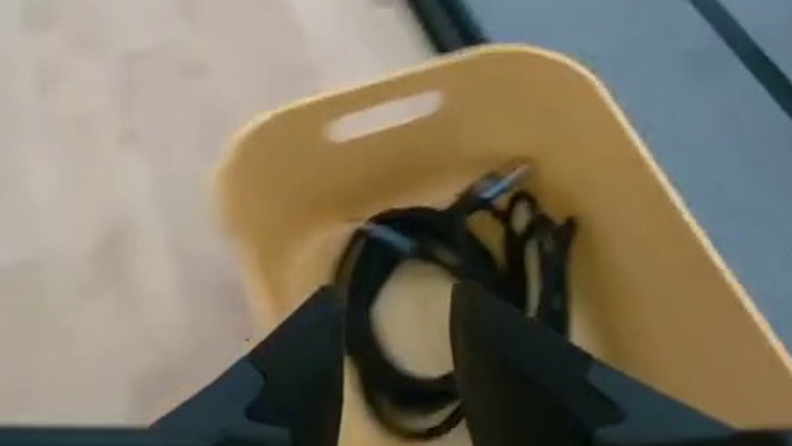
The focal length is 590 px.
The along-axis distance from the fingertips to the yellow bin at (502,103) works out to 13.3 centimetres.
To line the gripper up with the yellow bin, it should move 5.4 centimetres to the right and 1.3 centimetres up.
